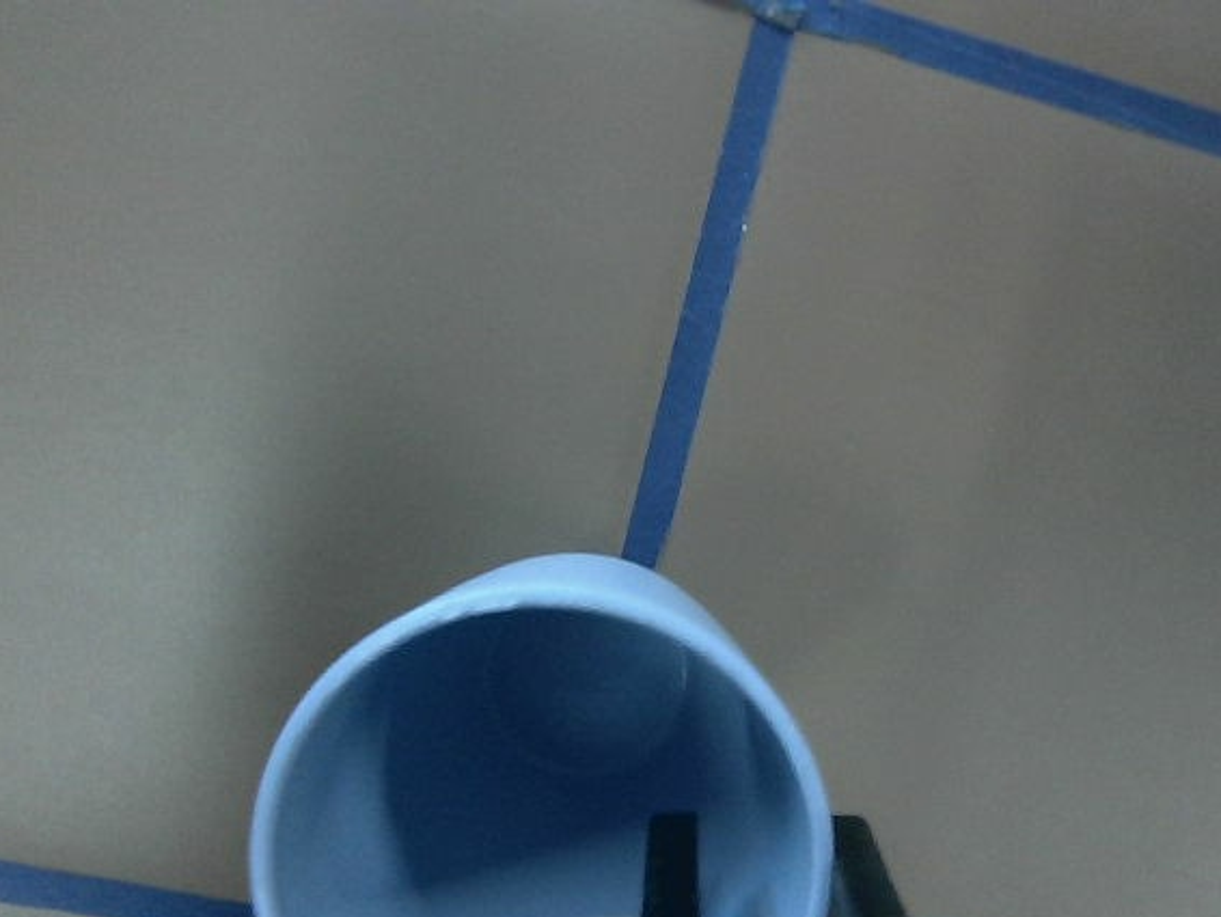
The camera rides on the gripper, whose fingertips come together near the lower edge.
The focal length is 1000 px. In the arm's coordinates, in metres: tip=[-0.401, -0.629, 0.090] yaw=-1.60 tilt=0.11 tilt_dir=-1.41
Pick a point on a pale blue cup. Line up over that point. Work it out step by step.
Pale blue cup: at (523, 818)
Where the gripper would land: (731, 819)
Offset right in the image: about -0.041 m
Offset up in the image: about -0.012 m
Image right, in the arm's axes = (cos(yaw), sin(yaw)) = (cos(-1.60), sin(-1.60)) = (-0.029, -1.000)
Image up, in the arm's axes = (-sin(yaw), cos(yaw)) = (1.000, -0.029)
Move = offset right * image right + offset up * image up = -0.041 * (-0.029, -1.000) + (-0.012) * (1.000, -0.029) = (-0.011, 0.041) m
Goal = tip + move = (-0.401, -0.629) + (-0.011, 0.041) = (-0.412, -0.588) m
Length of the move = sqrt((-0.011)^2 + 0.041^2) = 0.042 m
Lined up to begin with (within 0.02 m)? 0.042 >= 0.02, so no
